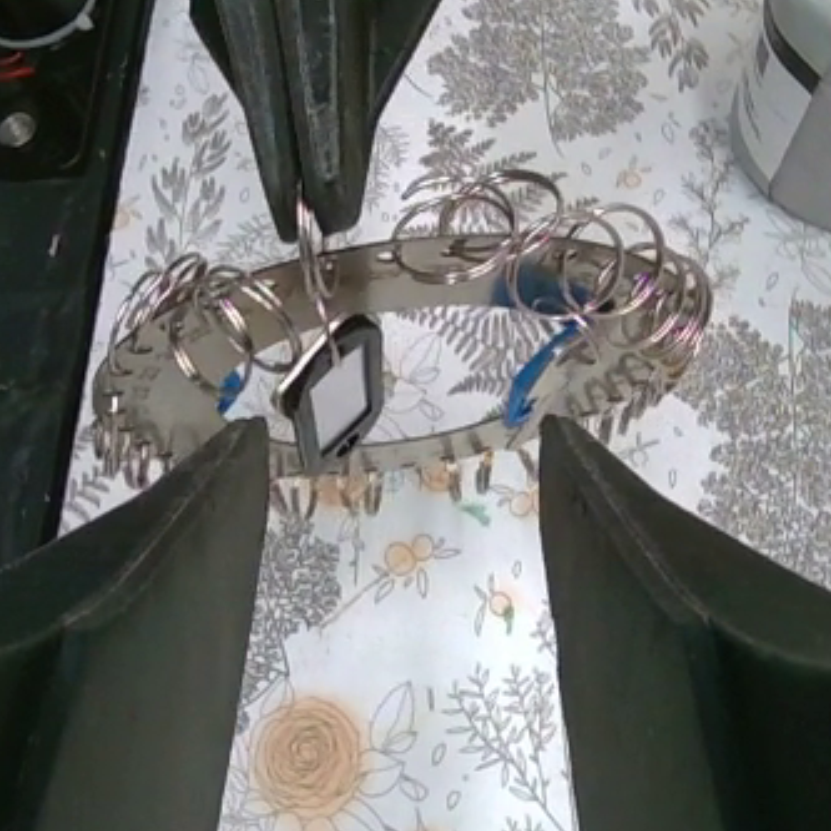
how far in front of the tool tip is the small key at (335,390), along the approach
It's 0.019 m.
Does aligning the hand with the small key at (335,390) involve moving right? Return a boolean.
False
